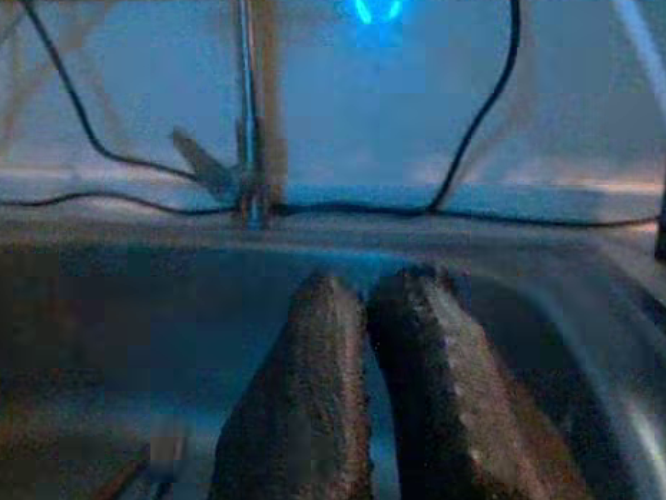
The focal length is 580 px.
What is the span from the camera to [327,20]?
47.1 cm

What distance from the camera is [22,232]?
48.1 centimetres

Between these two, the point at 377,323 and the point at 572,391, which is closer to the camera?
the point at 377,323

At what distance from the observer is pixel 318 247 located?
0.438 m

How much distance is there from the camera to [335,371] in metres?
0.069

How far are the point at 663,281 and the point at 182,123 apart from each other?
1.309 feet

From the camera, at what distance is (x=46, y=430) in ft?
1.557

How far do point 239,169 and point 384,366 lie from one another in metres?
0.396

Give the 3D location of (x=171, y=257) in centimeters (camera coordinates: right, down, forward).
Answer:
(-12.9, 0.6, 45.8)

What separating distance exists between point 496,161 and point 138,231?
0.307m

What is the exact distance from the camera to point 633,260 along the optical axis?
381 millimetres

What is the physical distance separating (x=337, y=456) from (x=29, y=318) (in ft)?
1.583

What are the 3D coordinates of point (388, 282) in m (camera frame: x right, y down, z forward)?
(0.009, 0.005, 0.093)

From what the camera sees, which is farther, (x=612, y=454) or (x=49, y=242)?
(x=49, y=242)

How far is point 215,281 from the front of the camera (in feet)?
1.490

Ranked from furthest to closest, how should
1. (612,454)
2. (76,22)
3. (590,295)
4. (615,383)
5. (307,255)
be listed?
1. (76,22)
2. (307,255)
3. (590,295)
4. (615,383)
5. (612,454)

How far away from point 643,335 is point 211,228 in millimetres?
335

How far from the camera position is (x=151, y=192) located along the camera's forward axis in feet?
1.764

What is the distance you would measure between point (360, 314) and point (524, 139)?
432 millimetres

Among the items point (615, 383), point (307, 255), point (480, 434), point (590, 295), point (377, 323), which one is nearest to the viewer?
point (480, 434)

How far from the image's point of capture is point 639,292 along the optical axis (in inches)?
12.59

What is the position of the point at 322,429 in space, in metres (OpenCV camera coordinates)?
(-0.001, 0.019, 0.063)

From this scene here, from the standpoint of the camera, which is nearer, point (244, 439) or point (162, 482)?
point (244, 439)
